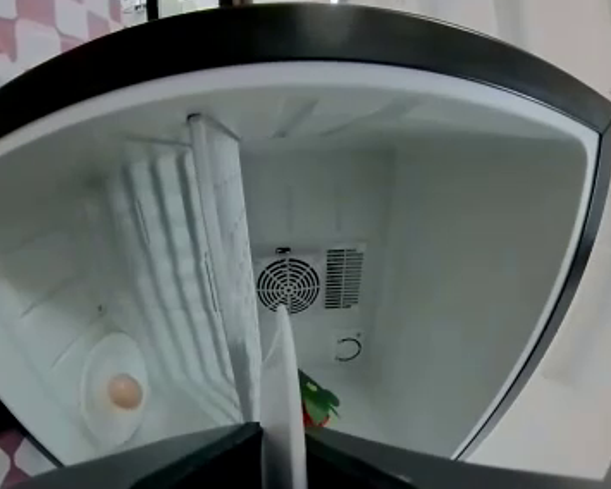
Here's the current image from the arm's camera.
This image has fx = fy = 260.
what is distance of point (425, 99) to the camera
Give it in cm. 9.4 centimetres
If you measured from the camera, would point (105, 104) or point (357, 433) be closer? point (105, 104)
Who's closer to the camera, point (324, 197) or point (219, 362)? point (324, 197)
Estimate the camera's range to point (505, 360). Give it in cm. 15.4 centimetres
